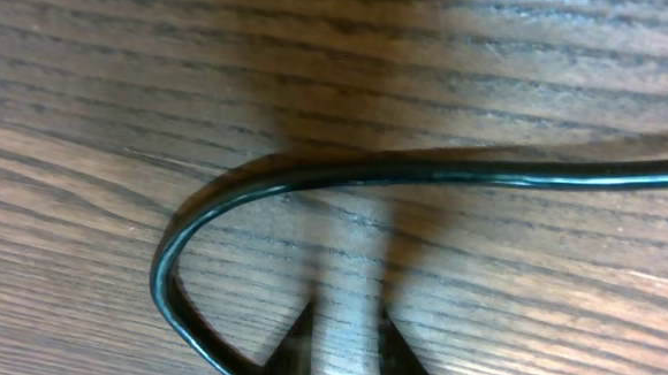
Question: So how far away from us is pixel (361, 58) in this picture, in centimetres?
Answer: Its depth is about 6.2 cm.

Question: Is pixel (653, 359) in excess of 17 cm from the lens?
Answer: No

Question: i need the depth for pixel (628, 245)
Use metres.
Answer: It's 0.075 m away.

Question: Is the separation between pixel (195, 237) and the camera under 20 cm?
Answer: Yes

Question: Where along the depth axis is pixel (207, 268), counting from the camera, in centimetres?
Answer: It's roughly 9.3 cm from the lens.

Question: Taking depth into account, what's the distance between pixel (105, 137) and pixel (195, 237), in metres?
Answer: Around 0.028 m, point to point.

